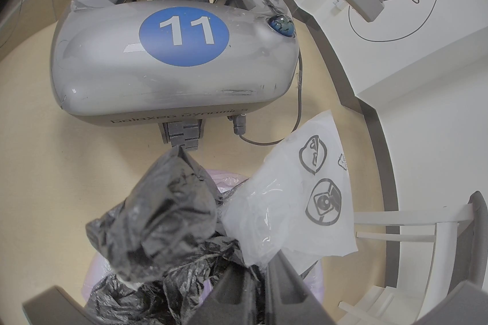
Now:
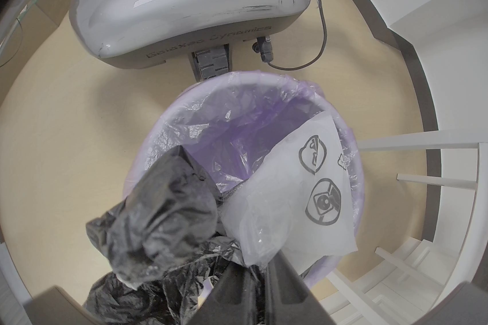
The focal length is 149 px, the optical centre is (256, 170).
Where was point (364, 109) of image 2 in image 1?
hidden
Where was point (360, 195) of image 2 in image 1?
[316, 292]
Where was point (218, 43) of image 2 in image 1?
[191, 118]
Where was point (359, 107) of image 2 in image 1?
hidden
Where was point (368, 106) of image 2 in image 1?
hidden
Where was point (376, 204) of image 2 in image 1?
[336, 263]
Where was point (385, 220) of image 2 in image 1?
[346, 276]
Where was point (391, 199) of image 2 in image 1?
[351, 256]
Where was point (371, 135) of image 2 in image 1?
hidden
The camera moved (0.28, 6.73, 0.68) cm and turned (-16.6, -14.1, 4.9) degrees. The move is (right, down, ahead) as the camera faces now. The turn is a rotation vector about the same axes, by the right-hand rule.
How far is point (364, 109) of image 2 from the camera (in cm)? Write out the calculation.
In image 1: hidden, so can't triangulate
Estimated depth: about 44.3 cm
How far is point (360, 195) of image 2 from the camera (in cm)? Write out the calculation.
In image 1: (316, 292)
Lens distortion: too large to triangulate
Estimated depth: about 14.4 cm
